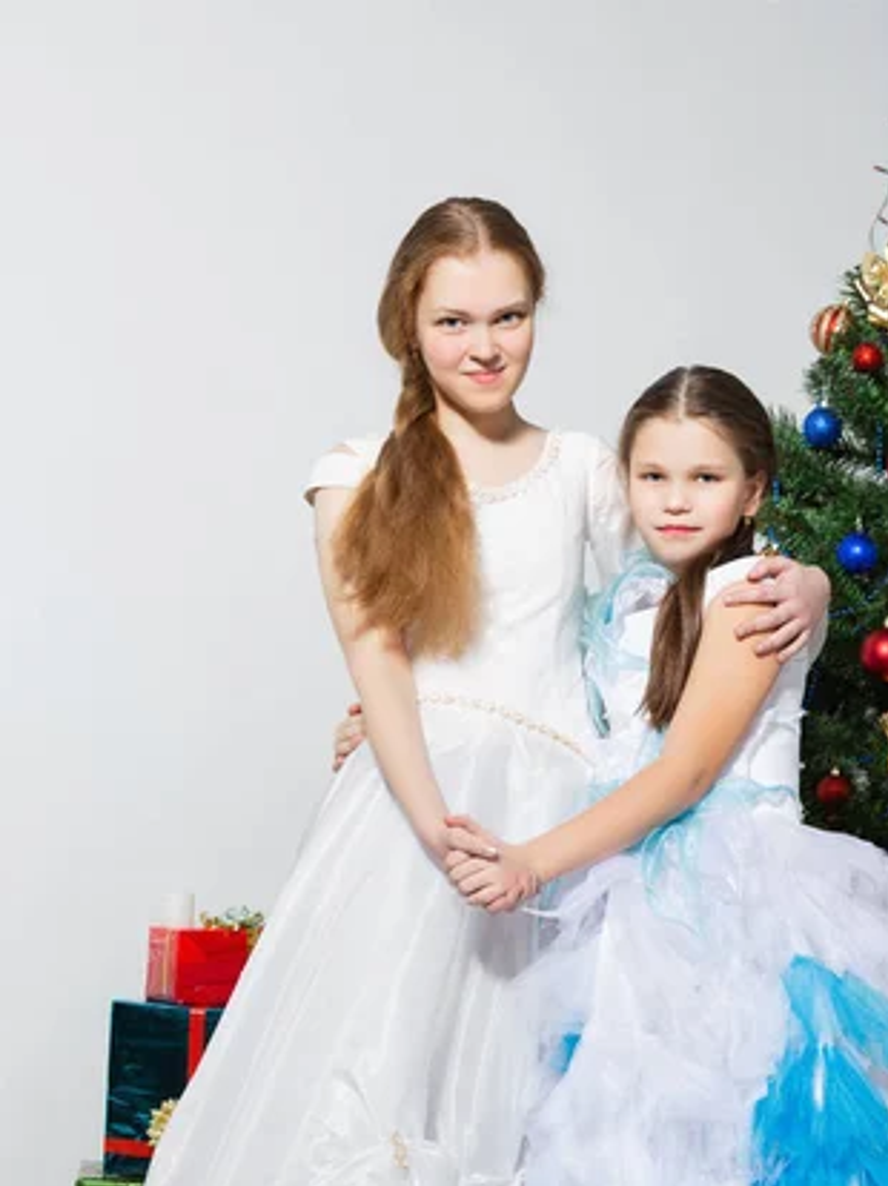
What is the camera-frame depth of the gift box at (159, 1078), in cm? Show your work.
Edge pixels: (153, 1001), (141, 1175)
Actual span across the view ≈ 21.1 cm
Apparent span = √((153 - 141)² + (1175 - 1001)²) = 174 px
Focal length ≈ 2130 px
Distance from the camera = focal length × actual span / apparent span = 2130 × 21.1 / 174 = 258.3 cm
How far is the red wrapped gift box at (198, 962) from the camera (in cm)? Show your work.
Edge pixels: (146, 956), (249, 956)
Actual span across the view ≈ 12.7 cm
Apparent span = 249 - 146 = 103 px
Distance from the camera = focal length × actual span / apparent span = 2130 × 12.7 / 103 = 262.6 cm
